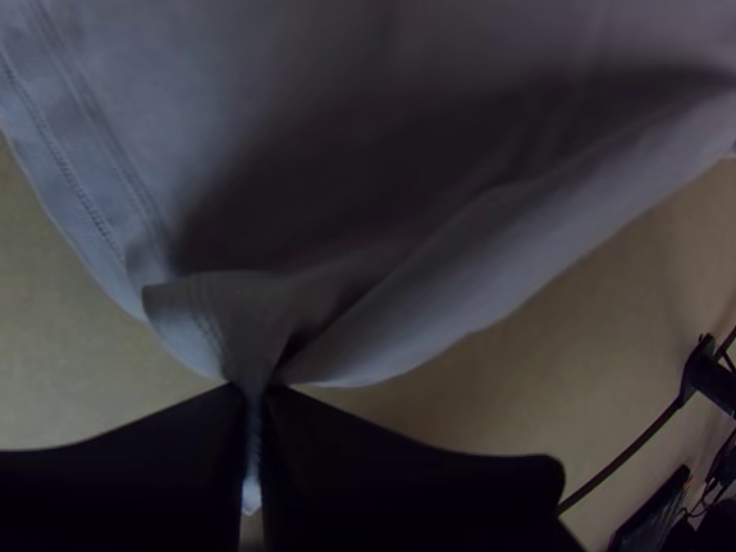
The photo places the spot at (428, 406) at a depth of 7.7 inches.
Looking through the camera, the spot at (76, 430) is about 5.7 inches away.
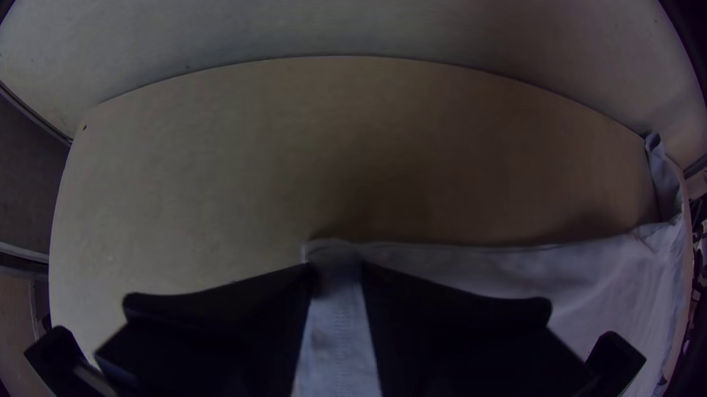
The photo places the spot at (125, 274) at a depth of 4.7 inches.
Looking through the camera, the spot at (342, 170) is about 5.3 inches away.
